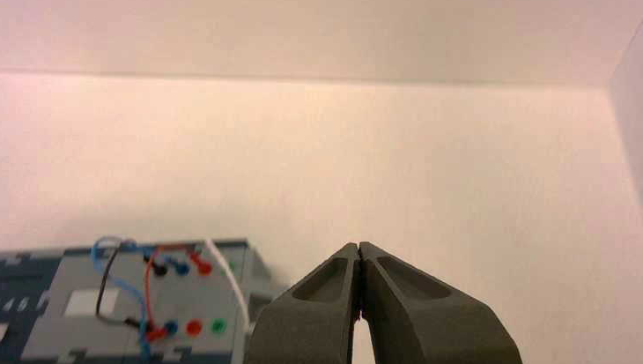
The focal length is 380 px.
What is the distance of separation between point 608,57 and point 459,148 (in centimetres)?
24.8

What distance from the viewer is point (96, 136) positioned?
624 millimetres

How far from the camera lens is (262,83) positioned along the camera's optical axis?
0.653m

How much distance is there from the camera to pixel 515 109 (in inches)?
21.86

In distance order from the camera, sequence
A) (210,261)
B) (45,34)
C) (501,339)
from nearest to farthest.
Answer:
(501,339) → (210,261) → (45,34)

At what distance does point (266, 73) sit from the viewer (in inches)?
25.39

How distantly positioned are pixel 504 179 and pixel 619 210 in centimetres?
13.7

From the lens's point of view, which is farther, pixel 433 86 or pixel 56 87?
pixel 56 87

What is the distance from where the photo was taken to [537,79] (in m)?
0.564

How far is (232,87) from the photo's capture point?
2.143ft

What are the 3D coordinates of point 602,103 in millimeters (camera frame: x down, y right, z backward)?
(-117, 418, -541)

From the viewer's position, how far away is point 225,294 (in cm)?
35.1

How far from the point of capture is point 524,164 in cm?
49.8

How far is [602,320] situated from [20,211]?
0.756 m

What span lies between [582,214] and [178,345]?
47.5cm

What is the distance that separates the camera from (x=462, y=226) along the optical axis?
17.96 inches

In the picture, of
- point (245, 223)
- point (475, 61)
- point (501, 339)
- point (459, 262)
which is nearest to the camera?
point (501, 339)

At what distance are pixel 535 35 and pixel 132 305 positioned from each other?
59.6 centimetres

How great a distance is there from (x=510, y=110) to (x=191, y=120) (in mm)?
500

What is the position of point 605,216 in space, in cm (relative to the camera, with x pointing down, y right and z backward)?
(4.2, 34.8, -44.1)

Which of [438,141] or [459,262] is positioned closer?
[459,262]

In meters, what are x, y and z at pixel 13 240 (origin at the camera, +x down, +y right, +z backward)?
(0.080, -0.422, -0.523)

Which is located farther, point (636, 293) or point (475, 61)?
point (475, 61)
